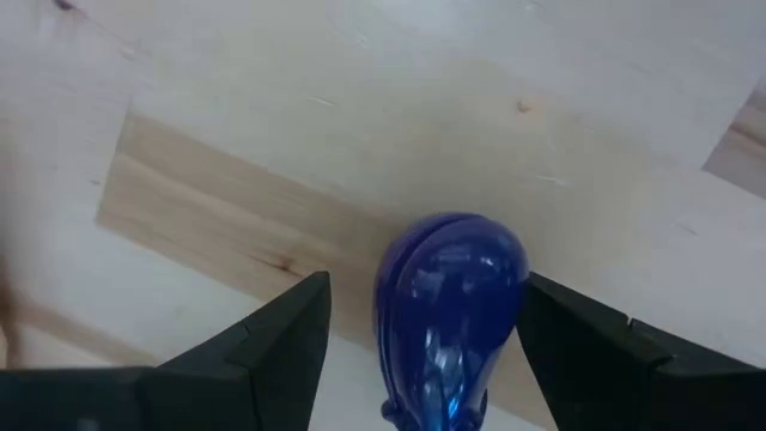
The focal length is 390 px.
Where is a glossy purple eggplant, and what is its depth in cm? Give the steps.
Location: (453, 273)
Edge pixels: (374, 322), (515, 322)
Span in pixels = 515 − 374 = 141 px
Real span ≈ 3.5 cm
Distance from the camera = focal length × real span ÷ span in pixels = 390 × 3.5 ÷ 141 = 9.7 cm
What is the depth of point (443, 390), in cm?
9.1
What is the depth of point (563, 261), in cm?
11.2
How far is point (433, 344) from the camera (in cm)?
9.0
